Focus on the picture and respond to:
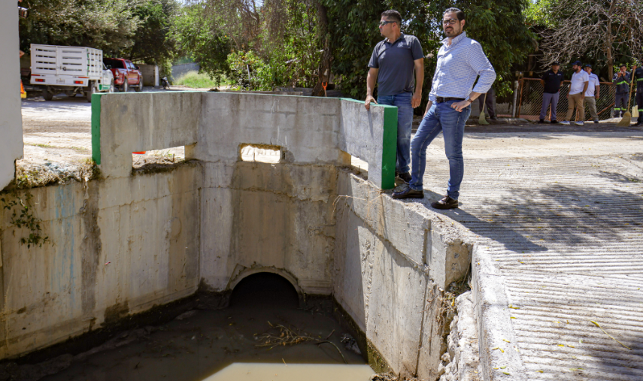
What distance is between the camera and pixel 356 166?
8183 millimetres

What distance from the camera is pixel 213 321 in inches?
326

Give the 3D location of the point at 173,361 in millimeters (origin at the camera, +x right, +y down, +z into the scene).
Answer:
(-1915, 2203, 7208)

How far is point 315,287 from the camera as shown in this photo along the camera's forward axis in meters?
8.57

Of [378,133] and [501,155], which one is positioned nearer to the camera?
[378,133]

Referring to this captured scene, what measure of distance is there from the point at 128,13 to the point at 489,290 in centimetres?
2493

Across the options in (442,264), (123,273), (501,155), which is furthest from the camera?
(501,155)

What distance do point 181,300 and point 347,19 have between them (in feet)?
28.8

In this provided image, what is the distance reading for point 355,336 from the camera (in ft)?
25.2

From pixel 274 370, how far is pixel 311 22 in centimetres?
1073

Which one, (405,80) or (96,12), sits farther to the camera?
(96,12)

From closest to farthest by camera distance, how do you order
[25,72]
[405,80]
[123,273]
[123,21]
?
[405,80] < [123,273] < [25,72] < [123,21]

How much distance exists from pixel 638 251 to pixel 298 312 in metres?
5.01

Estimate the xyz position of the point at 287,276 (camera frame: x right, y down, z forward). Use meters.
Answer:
(-0.53, 1.33, 8.66)

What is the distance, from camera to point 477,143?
10831 mm

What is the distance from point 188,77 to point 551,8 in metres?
31.7

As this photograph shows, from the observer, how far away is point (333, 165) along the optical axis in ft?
26.4

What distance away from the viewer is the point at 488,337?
3.44 m

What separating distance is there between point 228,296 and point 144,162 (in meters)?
2.50

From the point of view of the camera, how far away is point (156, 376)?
6.83 metres

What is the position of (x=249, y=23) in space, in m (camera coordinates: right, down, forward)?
(-1.93, -4.46, 14.65)

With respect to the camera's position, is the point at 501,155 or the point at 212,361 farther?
the point at 501,155

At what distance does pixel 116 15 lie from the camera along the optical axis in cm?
2427
